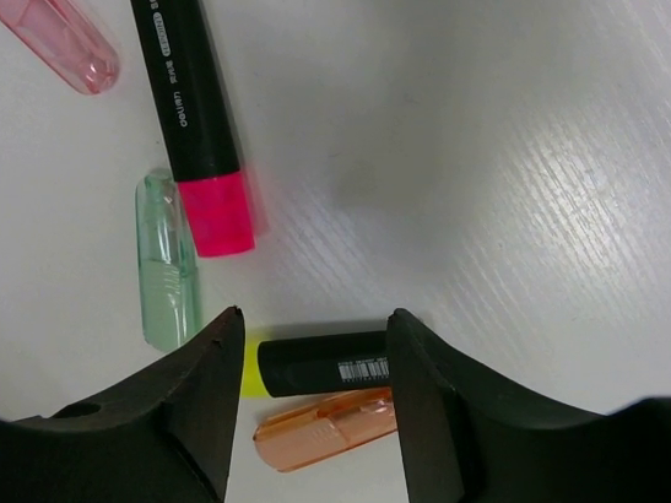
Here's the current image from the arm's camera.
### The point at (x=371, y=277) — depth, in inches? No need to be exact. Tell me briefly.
The point at (x=371, y=277) appears at a camera distance of 8 inches.

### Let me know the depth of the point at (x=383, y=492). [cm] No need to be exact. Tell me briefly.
The point at (x=383, y=492) lies at roughly 24 centimeters from the camera.

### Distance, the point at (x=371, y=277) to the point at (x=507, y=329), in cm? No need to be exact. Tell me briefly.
The straight-line distance between the point at (x=371, y=277) and the point at (x=507, y=329) is 6 centimeters.

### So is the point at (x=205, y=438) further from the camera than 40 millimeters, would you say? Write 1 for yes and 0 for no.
1

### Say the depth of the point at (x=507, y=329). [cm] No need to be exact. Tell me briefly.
From the viewpoint of this photo, the point at (x=507, y=329) is 19 centimeters away.

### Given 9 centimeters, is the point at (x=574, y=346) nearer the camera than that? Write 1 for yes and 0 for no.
0

